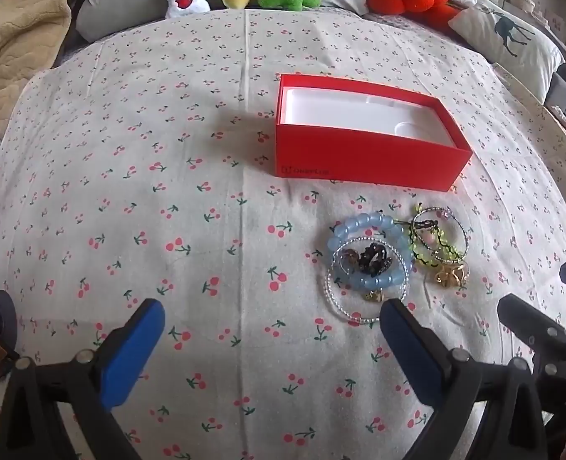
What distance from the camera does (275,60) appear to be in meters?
0.324

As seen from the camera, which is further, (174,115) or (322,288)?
(174,115)

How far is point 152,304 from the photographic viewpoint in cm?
9.4

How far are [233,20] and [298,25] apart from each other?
0.122 metres

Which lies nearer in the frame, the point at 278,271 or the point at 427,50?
the point at 278,271

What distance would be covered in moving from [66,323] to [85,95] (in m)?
0.389

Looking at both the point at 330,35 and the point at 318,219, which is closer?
the point at 318,219

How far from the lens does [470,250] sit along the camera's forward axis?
19.0cm

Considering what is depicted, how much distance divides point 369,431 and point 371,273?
0.368 feet

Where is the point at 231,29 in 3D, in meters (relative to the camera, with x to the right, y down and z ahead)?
(-0.087, -0.354, 0.343)

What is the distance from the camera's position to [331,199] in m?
0.209

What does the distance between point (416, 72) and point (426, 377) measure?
0.487 metres

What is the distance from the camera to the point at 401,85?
0.325 metres

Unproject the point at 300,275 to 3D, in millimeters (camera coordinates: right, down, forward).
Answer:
(12, 32, 177)

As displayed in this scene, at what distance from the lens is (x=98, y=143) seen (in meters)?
0.231

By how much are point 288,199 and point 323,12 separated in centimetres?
48.7

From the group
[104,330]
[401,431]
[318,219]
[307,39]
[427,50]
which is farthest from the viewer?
[427,50]

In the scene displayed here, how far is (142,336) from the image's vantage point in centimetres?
8.0

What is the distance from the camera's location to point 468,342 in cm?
14.4

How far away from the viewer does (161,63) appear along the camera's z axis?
31.6cm

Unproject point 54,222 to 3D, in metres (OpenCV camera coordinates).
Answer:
(-0.230, -0.007, 0.182)

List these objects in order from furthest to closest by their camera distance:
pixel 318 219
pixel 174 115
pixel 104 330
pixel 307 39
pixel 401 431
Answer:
pixel 307 39 > pixel 174 115 > pixel 318 219 > pixel 104 330 > pixel 401 431

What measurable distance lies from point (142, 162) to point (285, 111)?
144mm
